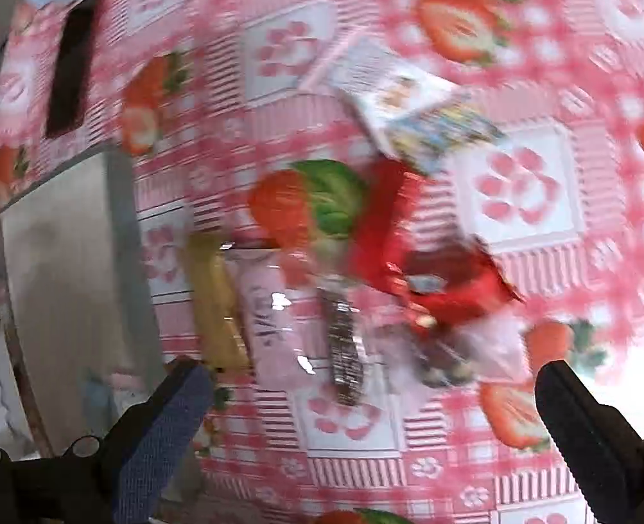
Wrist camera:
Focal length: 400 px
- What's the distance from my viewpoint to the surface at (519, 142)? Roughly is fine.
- 20 centimetres
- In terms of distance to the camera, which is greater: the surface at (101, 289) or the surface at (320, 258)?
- the surface at (101, 289)
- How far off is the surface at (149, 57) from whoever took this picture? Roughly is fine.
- 29 centimetres
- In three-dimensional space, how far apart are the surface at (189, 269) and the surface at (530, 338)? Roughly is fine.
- 23 centimetres
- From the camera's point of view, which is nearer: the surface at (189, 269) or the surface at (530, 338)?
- the surface at (530, 338)
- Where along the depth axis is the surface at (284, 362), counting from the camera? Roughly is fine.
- 26 centimetres
